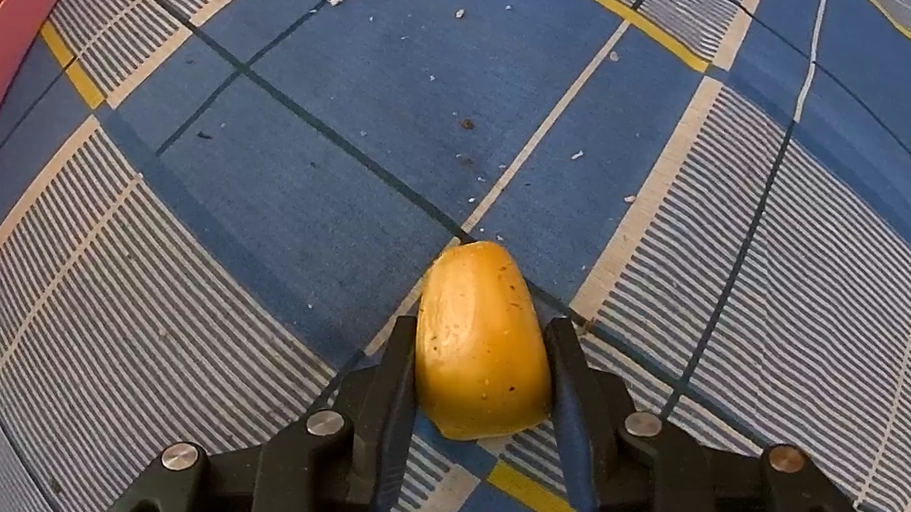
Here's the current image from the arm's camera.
| the yellow fruit located at <482, 368> width across | 2.8 cm |
| length of the yellow fruit located at <482, 368> | 4.5 cm |
